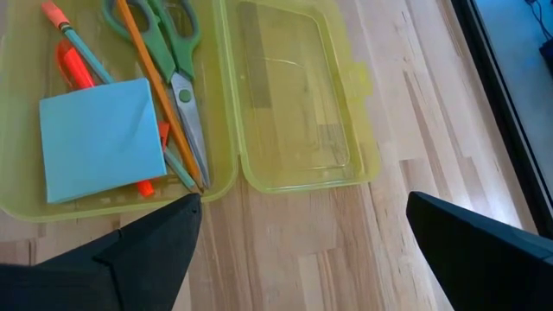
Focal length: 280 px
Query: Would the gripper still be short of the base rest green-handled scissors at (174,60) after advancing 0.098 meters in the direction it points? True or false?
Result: True.
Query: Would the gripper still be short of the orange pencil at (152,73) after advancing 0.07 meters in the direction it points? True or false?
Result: True.
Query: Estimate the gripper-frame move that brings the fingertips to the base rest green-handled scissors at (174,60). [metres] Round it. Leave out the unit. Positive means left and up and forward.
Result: +0.11, +0.05, +0.16
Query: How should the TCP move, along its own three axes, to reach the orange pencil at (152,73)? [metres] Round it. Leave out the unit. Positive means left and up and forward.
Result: +0.12, +0.04, +0.14
